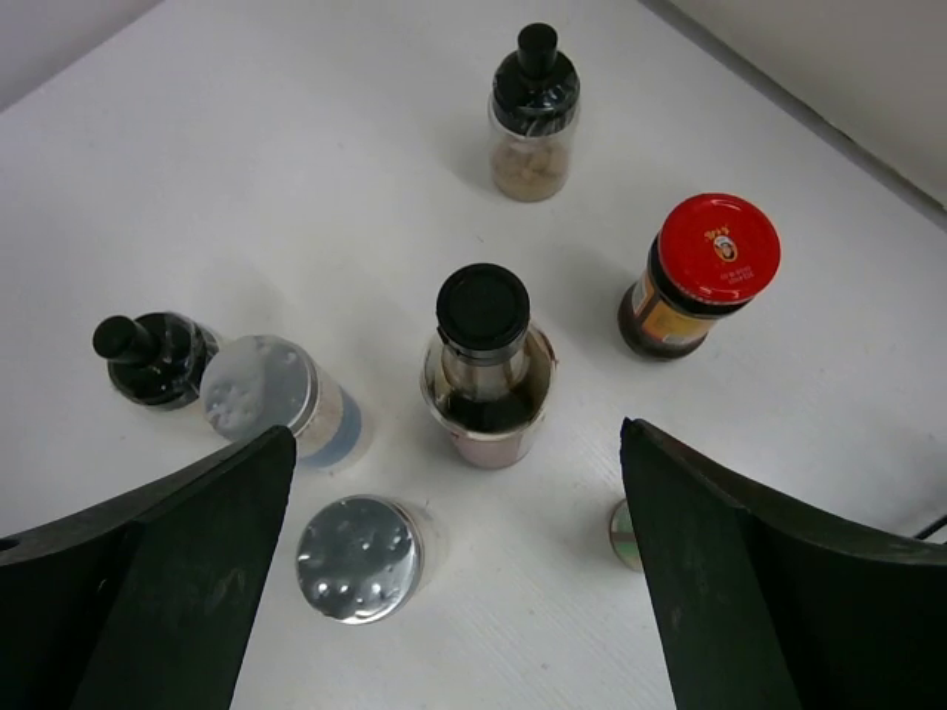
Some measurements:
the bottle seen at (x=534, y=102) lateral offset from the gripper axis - 4.5cm to the right
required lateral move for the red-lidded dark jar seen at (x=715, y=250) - Right
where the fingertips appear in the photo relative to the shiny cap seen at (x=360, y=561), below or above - Above
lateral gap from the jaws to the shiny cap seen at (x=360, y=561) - 4.8cm to the left
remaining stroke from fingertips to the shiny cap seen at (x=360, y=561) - 1.9cm
